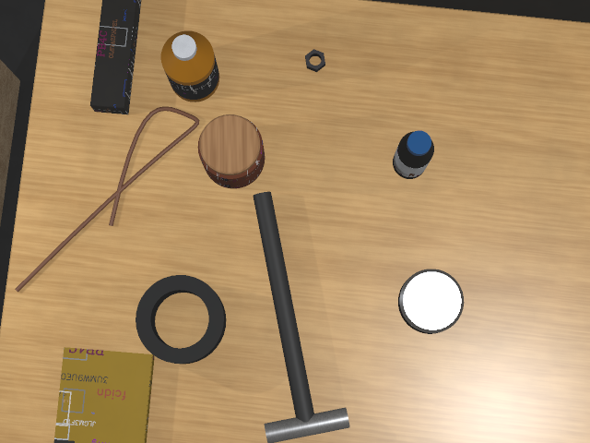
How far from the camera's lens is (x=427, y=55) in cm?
168.8

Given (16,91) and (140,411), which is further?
(16,91)

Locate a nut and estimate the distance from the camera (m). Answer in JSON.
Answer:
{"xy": [311, 55], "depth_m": 1.678}

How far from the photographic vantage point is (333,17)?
5.563 ft

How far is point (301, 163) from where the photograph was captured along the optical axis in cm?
166.9

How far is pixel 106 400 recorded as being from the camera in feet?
5.277

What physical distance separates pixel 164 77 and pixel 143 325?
1.139 feet

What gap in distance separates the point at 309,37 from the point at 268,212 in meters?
0.255

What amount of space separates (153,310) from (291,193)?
0.246 meters

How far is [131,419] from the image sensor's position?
1605 mm

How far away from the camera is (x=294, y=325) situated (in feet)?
5.313

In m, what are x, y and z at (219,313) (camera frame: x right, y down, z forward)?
(-0.098, 0.120, 1.595)

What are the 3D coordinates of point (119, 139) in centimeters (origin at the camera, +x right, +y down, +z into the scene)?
(-24.1, -11.2, 167.4)

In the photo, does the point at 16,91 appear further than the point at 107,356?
Yes

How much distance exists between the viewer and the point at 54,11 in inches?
66.85

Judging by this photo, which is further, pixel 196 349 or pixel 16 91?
pixel 16 91

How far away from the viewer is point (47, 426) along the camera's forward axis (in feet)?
5.330

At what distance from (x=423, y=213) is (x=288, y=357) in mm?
269
